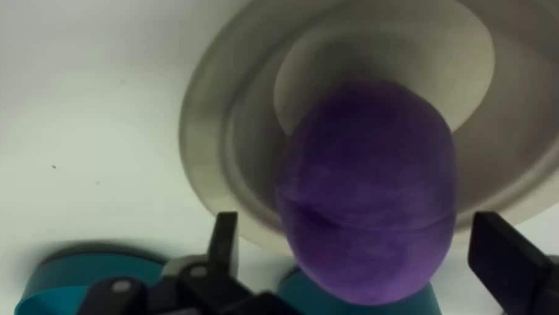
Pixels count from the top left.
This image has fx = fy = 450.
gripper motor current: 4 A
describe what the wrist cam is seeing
A dark gripper is around a soft purple object above a pale round dish, with teal round items along the bottom on a white surface.
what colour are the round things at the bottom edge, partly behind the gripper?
teal blue
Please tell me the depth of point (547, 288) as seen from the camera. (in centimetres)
10.6 centimeters
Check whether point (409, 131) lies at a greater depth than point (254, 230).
no
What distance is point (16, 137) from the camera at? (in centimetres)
19.9 centimeters
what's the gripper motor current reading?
The gripper motor current is 4 A.
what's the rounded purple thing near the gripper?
It looks like a soft, fuzzy plush object.
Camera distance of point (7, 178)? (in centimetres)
21.9 centimeters
